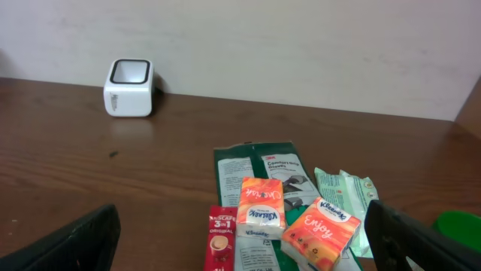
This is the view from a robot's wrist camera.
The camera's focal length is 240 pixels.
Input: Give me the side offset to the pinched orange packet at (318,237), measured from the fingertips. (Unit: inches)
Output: 3 in right, approximately.
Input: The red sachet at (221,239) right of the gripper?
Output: Nope.
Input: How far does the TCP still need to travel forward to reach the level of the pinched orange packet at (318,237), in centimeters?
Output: Looks like 10 cm.
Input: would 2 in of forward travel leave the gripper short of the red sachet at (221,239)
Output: Yep.
